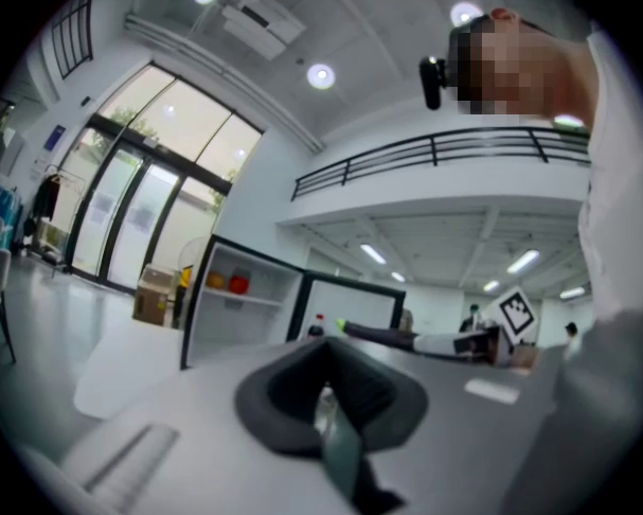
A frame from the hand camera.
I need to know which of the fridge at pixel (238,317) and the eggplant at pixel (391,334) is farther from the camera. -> the fridge
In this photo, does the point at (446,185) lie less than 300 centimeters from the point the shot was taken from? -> yep
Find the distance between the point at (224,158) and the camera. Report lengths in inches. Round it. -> 103 inches
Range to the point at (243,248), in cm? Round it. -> 49 centimeters
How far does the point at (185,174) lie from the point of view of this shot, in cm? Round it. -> 218 centimeters
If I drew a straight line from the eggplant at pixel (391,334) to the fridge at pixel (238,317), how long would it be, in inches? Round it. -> 27 inches
